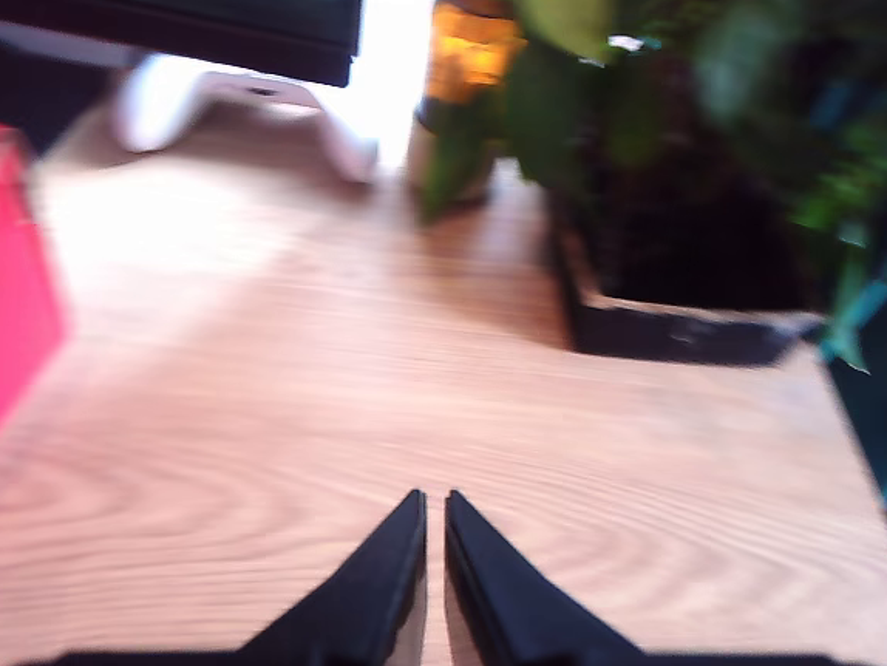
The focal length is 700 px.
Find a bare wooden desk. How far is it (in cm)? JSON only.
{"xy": [306, 407], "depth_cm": 32.6}
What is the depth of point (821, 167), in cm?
30.9
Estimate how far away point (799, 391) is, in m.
0.373
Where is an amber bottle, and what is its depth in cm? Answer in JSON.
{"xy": [476, 44], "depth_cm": 35.9}
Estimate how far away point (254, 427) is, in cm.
31.5
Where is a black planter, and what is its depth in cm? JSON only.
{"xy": [676, 322], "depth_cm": 34.3}
